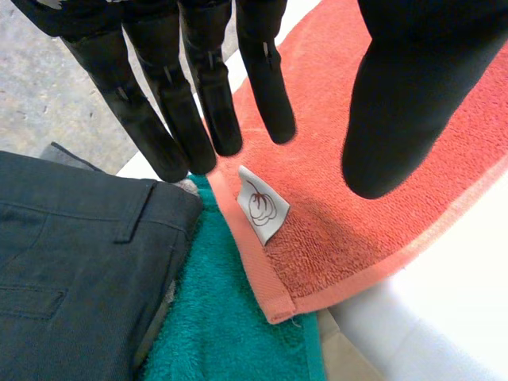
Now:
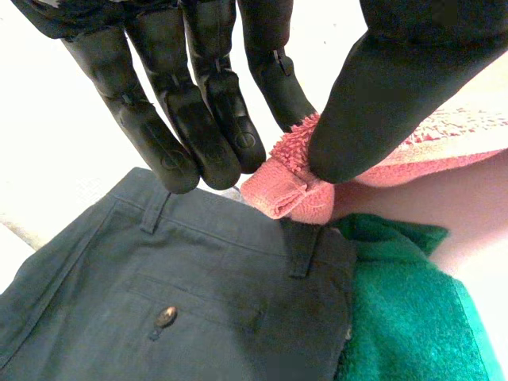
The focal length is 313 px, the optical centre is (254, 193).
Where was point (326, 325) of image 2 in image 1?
[134, 294]
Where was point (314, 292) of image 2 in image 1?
[132, 257]
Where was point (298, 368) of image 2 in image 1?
[86, 353]
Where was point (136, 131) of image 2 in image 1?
moved
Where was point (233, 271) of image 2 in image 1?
[49, 247]
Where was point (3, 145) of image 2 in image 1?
out of view
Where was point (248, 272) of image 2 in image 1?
[66, 245]
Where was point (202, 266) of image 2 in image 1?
[11, 246]
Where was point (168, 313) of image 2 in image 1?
out of view
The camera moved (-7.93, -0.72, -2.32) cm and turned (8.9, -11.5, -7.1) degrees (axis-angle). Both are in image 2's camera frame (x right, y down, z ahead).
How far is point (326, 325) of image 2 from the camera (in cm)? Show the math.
Match in image 1: (134, 294)
Lens distortion: small
With the camera's turn undone = (134, 294) rotated by (-8.9, 11.5, 7.1) degrees = (183, 331)
Parallax in x = 183 - 326 = -143 px
Pixels from centre = 183 - 254 = -71 px
Depth = (focal length * move right - pixels from centre * move ahead) / parallax = (313 * (-7.93) - (-71) * (-2.32)) / (-143) = (-2482.09 - 164.72) / (-143) = -2646.81 / (-143) = 18.5 cm
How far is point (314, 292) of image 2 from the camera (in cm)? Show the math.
Match in image 1: (132, 257)
Lens distortion: small
With the camera's turn undone = (132, 257) rotated by (-8.9, 11.5, 7.1) degrees = (187, 293)
Parallax in x = 187 - 314 = -127 px
Pixels from centre = 187 - 254 = -67 px
Depth = (focal length * move right - pixels from centre * move ahead) / parallax = (313 * (-7.93) - (-67) * (-2.32)) / (-127) = (-2482.09 - 155.44) / (-127) = -2637.53 / (-127) = 20.8 cm
